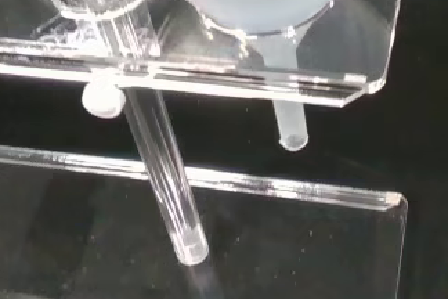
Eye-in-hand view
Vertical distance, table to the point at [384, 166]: 0 mm
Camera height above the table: 354 mm
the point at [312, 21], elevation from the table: 183 mm
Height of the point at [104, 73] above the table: 180 mm
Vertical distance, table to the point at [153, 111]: 119 mm
